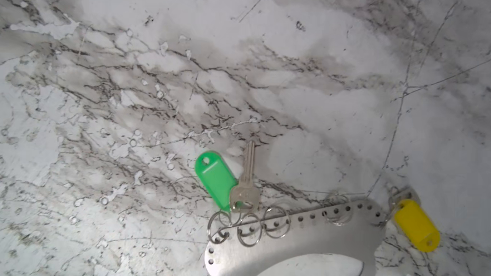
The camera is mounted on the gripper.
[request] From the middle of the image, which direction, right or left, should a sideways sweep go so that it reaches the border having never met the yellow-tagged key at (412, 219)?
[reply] Left.
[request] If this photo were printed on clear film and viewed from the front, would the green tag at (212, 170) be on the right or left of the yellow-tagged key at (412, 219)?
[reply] Left.
